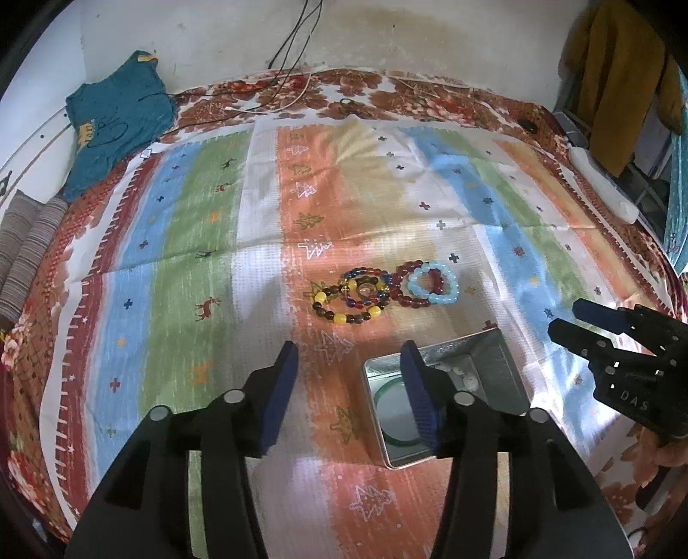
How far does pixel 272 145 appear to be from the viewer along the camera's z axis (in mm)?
482

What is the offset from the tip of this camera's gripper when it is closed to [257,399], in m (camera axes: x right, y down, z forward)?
(-0.030, 0.004, -0.051)

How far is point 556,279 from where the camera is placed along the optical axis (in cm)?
35.7

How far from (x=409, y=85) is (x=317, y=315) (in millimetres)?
887

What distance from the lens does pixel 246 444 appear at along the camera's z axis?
0.204 ft

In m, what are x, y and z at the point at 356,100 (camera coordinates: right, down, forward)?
(0.023, -0.550, 0.659)

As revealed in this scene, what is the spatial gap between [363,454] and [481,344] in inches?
6.28

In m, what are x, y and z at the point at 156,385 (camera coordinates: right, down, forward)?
(-0.208, 0.110, 0.214)

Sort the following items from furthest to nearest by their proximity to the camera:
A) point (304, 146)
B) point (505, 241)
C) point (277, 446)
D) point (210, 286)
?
1. point (304, 146)
2. point (505, 241)
3. point (210, 286)
4. point (277, 446)

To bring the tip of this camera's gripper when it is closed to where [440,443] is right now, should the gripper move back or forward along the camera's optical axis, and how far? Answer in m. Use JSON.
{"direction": "back", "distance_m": 0.070}

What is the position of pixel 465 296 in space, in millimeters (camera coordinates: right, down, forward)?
(152, 17, 321)

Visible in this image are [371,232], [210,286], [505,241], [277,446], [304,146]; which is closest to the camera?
[277,446]

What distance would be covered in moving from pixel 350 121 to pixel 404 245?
0.41m

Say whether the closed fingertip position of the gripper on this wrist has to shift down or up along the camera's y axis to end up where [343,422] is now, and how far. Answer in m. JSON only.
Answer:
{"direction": "down", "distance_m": 0.096}

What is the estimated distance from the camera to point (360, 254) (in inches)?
13.44

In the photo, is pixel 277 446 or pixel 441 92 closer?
pixel 277 446

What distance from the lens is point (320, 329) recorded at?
10.95 inches

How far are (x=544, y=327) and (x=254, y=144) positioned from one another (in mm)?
630

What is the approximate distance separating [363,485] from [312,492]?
4.7cm

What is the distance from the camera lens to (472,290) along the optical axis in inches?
12.77

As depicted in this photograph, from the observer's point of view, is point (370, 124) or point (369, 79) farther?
point (369, 79)

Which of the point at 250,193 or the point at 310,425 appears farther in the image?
the point at 250,193

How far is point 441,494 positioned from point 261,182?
0.50 meters

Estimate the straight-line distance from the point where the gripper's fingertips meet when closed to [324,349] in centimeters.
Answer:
14.1

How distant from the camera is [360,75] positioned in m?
0.70

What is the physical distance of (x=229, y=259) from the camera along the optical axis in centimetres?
30.4

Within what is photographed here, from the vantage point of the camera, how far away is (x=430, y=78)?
75.8 centimetres
